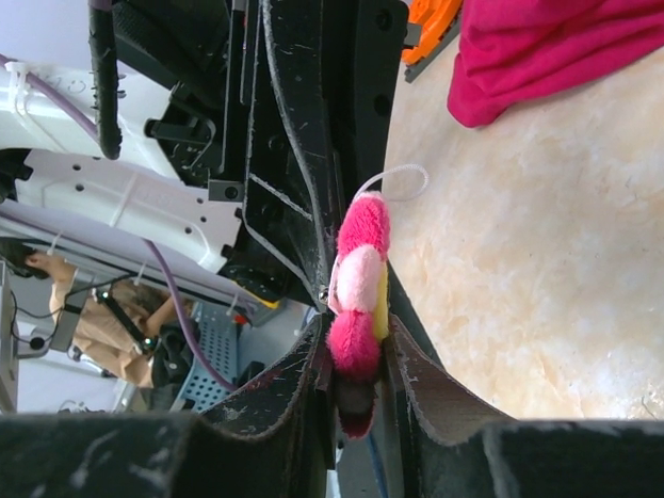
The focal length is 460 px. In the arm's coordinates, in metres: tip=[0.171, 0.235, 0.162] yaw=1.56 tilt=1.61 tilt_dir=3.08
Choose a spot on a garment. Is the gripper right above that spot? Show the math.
Garment: at (539, 45)
Spot straight below the gripper: (642, 433)
Gap right in the picture ≈ 0.059 m (measured in the arm's xy plane; from this camera angle, the point appears left of the landing spot)
Gap up in the picture ≈ 0.272 m
Picture right, in the arm's axes = (cos(yaw), sin(yaw)) = (cos(1.56), sin(1.56)) = (0.011, 1.000)
Picture up, in the arm's axes = (-sin(yaw), cos(yaw)) = (-1.000, 0.011)
Move = gap right × picture right + gap up × picture up = 0.059 × (0.011, 1.000) + 0.272 × (-1.000, 0.011) = (-0.271, 0.062) m
Goal = tip + move = (0.171, 0.235) + (-0.271, 0.062) = (-0.100, 0.297) m
Distance to move = √((-0.271)² + 0.062²) = 0.278 m
Lined up (within 0.02 m)? 0.278 ≥ 0.02, so no
